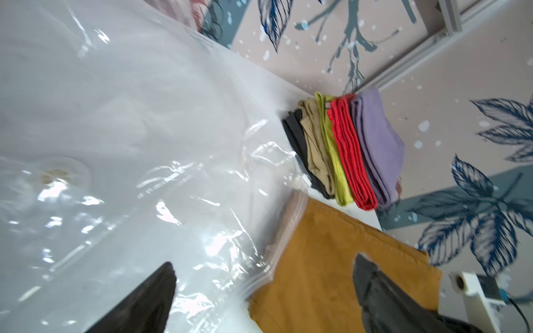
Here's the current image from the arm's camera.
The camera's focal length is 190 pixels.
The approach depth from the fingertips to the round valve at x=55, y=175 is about 11.7 cm.
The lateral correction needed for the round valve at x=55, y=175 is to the left.
